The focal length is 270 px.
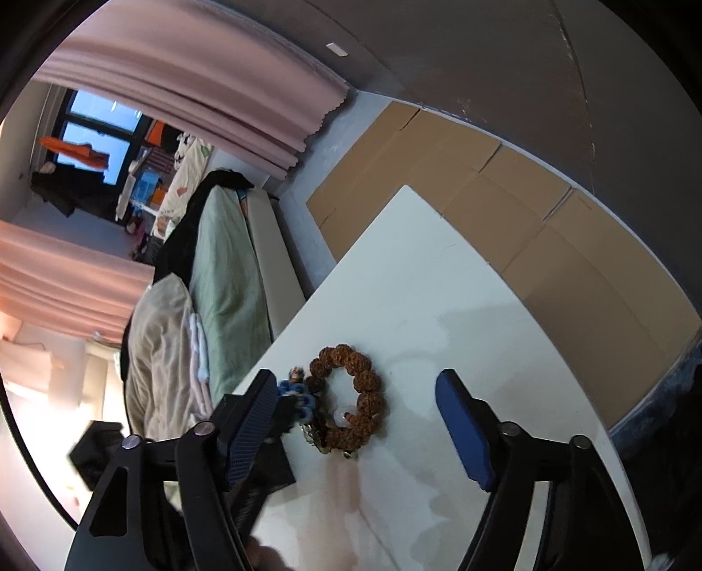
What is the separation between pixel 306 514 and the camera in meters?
0.20

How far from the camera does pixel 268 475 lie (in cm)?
21.0

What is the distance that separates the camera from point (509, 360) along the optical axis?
129 millimetres

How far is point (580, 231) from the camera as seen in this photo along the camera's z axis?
0.42m

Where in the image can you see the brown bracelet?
[369,397]

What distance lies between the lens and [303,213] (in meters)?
1.25

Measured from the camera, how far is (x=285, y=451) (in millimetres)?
248

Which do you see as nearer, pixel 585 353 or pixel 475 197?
pixel 585 353

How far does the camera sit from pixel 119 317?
1.55 metres

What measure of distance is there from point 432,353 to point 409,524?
0.13 m

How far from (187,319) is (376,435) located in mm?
610

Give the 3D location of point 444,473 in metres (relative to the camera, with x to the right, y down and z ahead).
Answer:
(0.058, 0.116, 0.134)

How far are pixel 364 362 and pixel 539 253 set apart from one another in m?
0.50

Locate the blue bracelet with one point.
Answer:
(295,388)

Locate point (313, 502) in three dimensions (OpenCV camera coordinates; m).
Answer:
(-0.037, 0.206, 0.200)

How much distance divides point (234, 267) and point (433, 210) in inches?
26.27

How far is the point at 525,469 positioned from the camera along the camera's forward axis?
49 mm

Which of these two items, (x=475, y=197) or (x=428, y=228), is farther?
(x=475, y=197)

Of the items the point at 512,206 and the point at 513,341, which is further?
the point at 512,206
